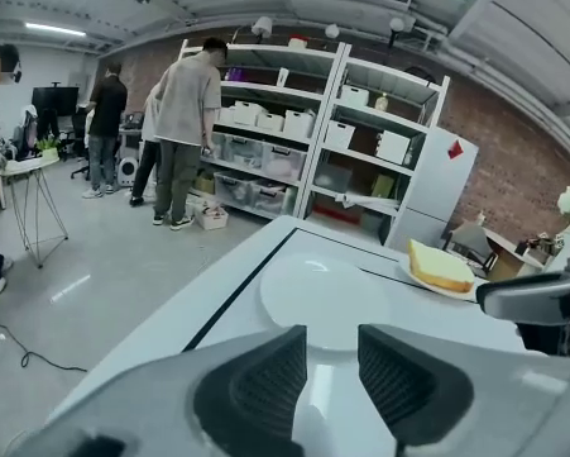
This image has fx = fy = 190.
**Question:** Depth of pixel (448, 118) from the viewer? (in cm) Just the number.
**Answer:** 157

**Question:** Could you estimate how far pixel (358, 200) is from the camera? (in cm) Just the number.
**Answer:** 163

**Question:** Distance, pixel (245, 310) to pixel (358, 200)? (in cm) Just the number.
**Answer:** 164

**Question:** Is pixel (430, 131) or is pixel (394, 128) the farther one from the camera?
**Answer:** pixel (394, 128)

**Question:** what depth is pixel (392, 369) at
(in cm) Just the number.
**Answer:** 6

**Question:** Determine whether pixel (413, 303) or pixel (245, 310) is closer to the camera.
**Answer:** pixel (245, 310)

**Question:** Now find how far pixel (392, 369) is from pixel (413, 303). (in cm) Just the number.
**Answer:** 21

